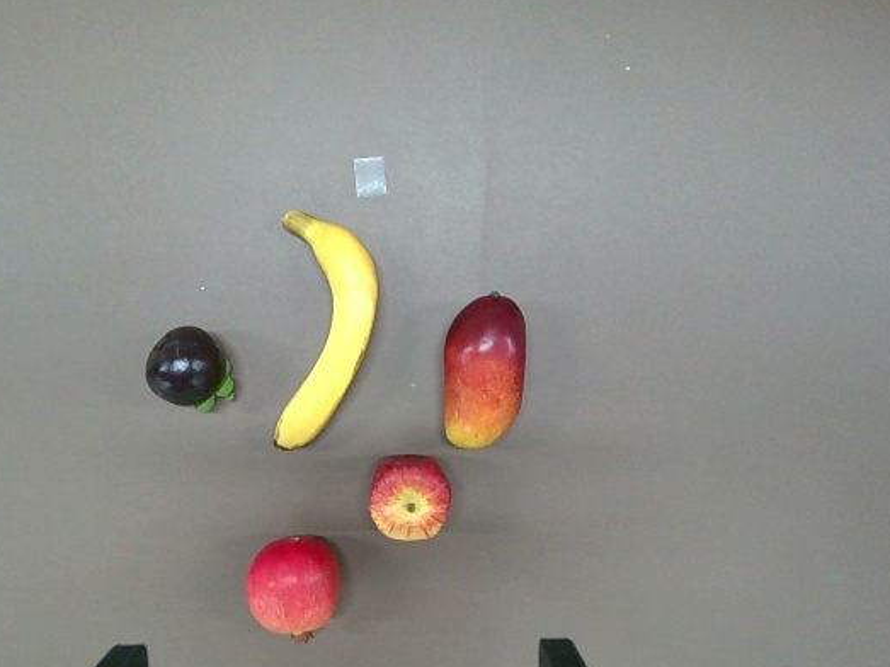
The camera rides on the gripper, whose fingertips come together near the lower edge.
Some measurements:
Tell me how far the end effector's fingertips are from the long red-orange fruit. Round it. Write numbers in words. Thirty-five centimetres.
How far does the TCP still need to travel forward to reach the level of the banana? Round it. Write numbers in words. Thirty-five centimetres.
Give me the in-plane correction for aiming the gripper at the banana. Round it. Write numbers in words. Left by two centimetres; up by fourteen centimetres.
